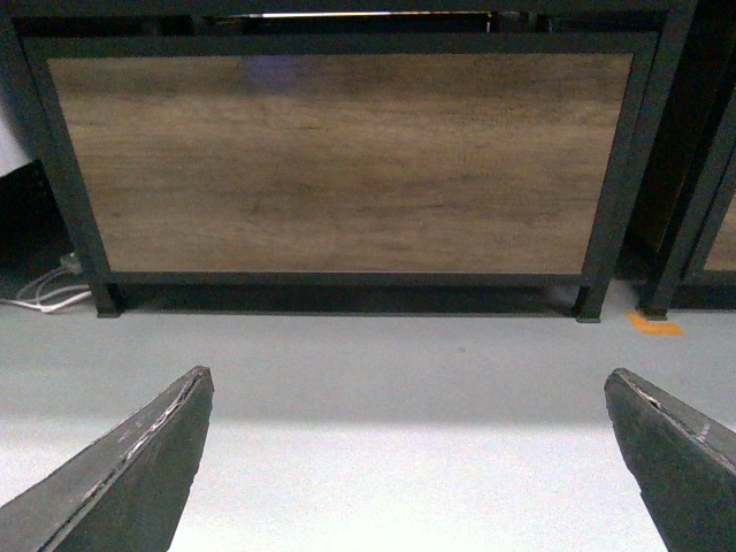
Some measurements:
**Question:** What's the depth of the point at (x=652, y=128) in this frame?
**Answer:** 753 millimetres

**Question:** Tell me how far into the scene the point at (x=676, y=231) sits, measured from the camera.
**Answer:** 899 millimetres

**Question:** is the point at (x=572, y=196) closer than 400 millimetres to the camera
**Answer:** Nope

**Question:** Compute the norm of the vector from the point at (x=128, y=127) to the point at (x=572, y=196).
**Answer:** 783 millimetres

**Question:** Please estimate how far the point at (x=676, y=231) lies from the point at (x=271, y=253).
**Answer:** 801 millimetres

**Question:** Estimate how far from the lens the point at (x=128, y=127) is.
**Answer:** 773 millimetres

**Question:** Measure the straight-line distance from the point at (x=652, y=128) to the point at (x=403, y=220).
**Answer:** 442 millimetres

